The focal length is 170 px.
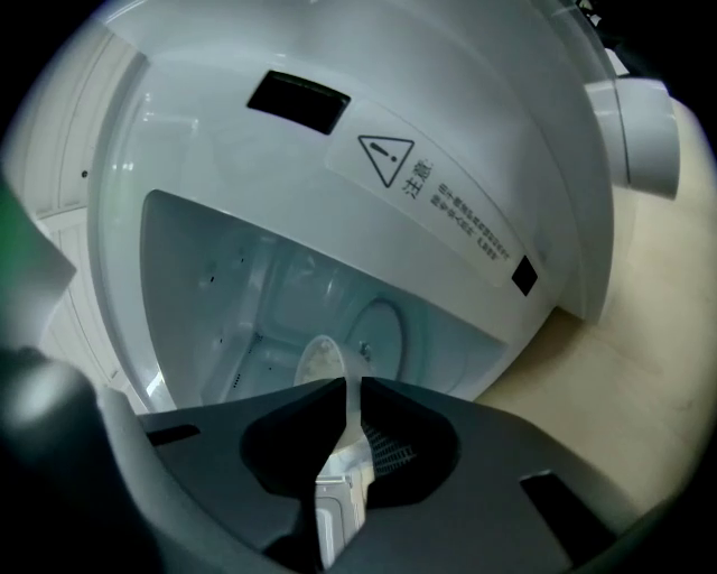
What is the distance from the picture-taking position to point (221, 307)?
0.608 ft

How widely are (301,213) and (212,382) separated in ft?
0.892

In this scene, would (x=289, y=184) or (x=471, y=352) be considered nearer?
(x=289, y=184)

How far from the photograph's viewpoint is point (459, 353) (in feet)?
0.378

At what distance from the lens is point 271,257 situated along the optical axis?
269 millimetres

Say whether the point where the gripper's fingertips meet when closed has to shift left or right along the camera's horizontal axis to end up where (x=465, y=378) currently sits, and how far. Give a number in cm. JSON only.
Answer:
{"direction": "right", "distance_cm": 8.8}

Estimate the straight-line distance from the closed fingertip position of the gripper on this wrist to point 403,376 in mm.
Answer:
81

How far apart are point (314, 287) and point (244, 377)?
0.693 feet

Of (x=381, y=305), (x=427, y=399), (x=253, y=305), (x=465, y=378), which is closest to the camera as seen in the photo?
(x=427, y=399)

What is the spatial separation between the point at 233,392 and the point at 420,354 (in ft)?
0.929

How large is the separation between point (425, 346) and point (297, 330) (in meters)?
0.290

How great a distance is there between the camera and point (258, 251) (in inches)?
9.14

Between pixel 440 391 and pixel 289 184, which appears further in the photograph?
pixel 440 391

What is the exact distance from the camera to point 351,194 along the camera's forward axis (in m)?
0.040

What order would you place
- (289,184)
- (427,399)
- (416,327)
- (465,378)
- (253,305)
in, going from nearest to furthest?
(289,184)
(427,399)
(465,378)
(416,327)
(253,305)

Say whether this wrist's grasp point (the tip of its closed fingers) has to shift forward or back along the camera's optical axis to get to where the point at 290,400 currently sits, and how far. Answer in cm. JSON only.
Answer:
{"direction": "back", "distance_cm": 4.2}

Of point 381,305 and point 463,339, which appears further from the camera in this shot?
point 381,305

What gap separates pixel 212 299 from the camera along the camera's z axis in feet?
0.523

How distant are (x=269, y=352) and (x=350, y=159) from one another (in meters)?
0.385

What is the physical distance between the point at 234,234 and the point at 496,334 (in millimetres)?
243

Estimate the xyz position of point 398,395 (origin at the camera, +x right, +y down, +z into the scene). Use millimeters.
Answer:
(21, 47, 74)

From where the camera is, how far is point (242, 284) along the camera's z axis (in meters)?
0.228

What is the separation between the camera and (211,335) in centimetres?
17.4

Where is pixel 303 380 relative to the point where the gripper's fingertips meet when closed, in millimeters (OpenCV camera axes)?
(-44, 29, 48)

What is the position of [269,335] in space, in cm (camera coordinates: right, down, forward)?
(-19.3, 8.6, 35.6)

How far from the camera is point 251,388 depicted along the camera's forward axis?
0.815 ft

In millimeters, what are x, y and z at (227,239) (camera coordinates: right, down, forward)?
(-134, -62, 149)
